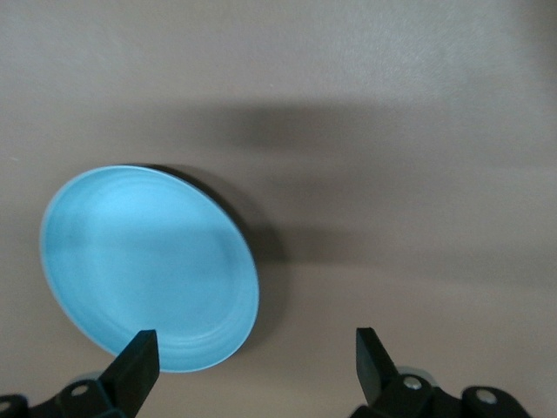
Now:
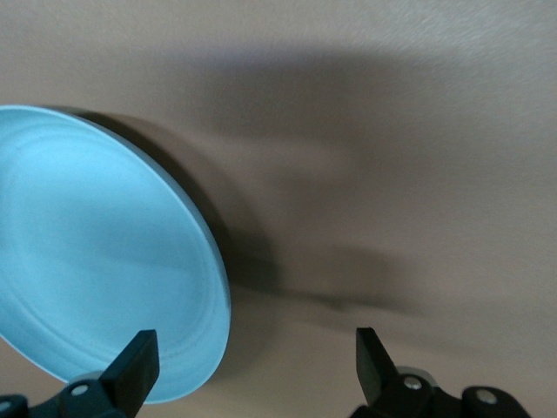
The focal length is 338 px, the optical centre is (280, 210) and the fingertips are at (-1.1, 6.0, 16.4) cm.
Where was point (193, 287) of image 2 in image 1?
[230, 279]
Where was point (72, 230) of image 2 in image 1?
[137, 248]
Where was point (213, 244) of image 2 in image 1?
[244, 242]
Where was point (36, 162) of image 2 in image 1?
[113, 202]
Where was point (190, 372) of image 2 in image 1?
[226, 343]
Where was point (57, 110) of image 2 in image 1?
[133, 165]
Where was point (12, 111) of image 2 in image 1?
[102, 171]
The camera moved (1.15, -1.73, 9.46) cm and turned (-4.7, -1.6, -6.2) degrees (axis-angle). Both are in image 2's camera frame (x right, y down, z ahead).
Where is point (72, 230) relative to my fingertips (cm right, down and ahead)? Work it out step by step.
In image 1: (137, 248)
Lens distortion: small
Without the rotation = (137, 248) rotated by (4.7, 1.6, 6.2) degrees = (147, 205)
Disparity in x = 147 - 72 = 75 px
Pixels from centre = 147 - 280 = -133 px
Depth = (focal length * move right - pixels from centre * move ahead) / disparity = (338 * 1.15 - (-133) * 9.46) / 75 = (388.7 - (-1258.18)) / 75 = 1646.88 / 75 = 22.0 cm
Right of the camera ~ -13.7 cm
Down from the camera ~ 1.3 cm
From the fingertips = (right, down, depth) - fingertips = (-13.7, 1.3, 22.0) - (-1.1, 6.0, 16.4) = (-12.6, -4.7, 5.6) cm
Between the fingers? no
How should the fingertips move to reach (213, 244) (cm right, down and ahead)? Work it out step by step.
In image 1: (244, 242)
Lens distortion: small
Without the rotation = (244, 242) rotated by (4.7, 1.6, 6.2) degrees = (252, 211)
Disparity in x = 252 - 213 = 39 px
Pixels from centre = 252 - 280 = -28 px
Depth = (focal length * move right - pixels from centre * move ahead) / disparity = (338 * 1.15 - (-28) * 9.46) / 39 = (388.7 - (-264.88)) / 39 = 653.58 / 39 = 16.8 cm
Right of the camera = (x - centre x) * depth / focal length = (213 - 280) * 16.8 / 338 = -3.3 cm
Down from the camera = (y - centre y) * depth / focal length = (244 - 210) * 16.8 / 338 = 1.7 cm
From the fingertips = (right, down, depth) - fingertips = (-3.3, 1.7, 16.8) - (-1.1, 6.0, 16.4) = (-2.2, -4.3, 0.4) cm
Between the fingers? no
